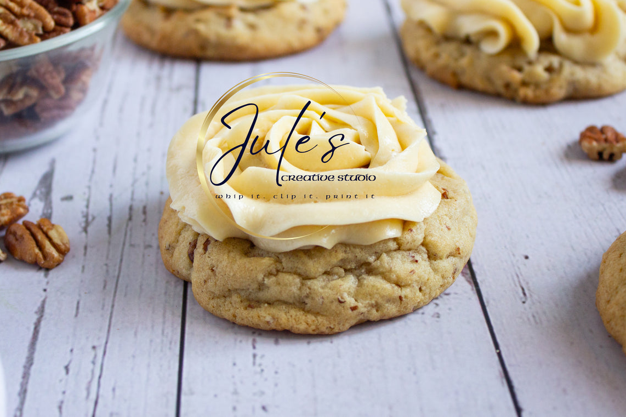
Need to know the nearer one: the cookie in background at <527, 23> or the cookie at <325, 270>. The cookie.
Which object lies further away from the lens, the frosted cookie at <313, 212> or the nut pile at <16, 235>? The nut pile.
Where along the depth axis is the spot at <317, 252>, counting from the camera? 27.3 cm.
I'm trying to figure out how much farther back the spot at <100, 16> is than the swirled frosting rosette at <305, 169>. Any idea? 6.4 cm.
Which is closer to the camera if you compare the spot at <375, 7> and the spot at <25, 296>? The spot at <25, 296>.
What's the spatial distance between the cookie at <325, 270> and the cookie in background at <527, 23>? 14.2 cm.
